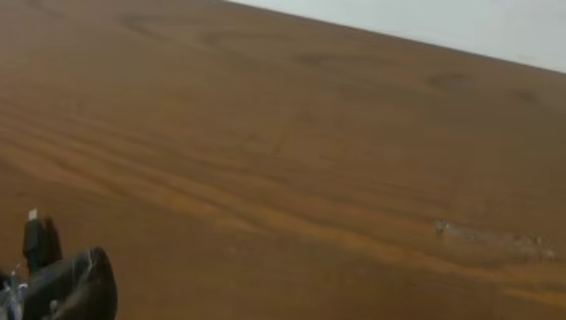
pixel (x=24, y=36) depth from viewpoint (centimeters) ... 52.5
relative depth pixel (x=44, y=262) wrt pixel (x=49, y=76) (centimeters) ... -15.5
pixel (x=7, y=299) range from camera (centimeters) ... 8.2
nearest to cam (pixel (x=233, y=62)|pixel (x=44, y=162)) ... pixel (x=44, y=162)
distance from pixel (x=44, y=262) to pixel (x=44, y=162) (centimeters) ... 9.2
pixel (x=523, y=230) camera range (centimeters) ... 35.0
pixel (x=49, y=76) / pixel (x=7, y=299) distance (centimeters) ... 42.7
